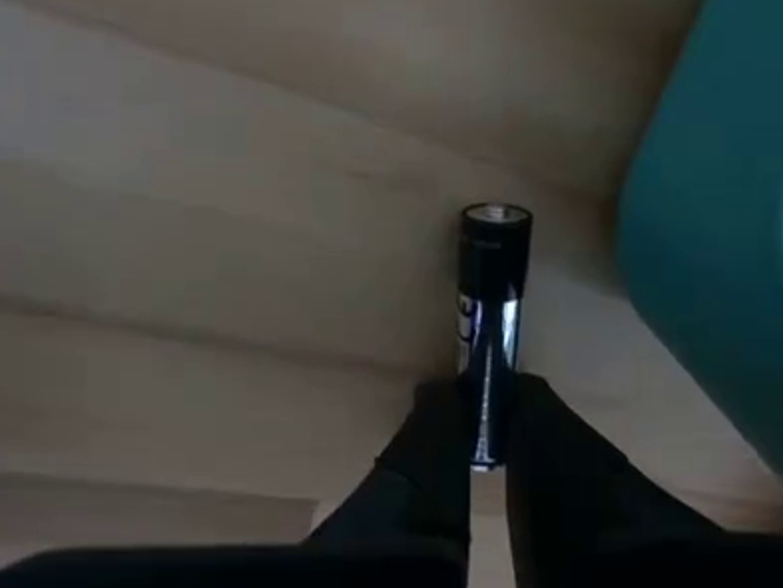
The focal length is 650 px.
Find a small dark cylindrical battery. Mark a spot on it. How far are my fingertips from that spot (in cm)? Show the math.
Where the fingertips would meet: at (475, 405), depth: about 10.9 cm
Small dark cylindrical battery: at (493, 222), depth: about 9.3 cm
Ahead = object depth - fingertip depth = 9.3 - 10.9 = -1.6 cm
Right of the fingertips: about 0.1 cm
Down from the fingertips: about -2.9 cm
Straight-line distance = sqrt(ahead^2 + right^2 + down^2) = sqrt((-1.6)^2 + 0.1^2 + (-2.9)^2) = 3.3 cm
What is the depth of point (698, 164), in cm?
7.7
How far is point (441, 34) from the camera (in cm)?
8.6
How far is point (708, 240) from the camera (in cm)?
7.5
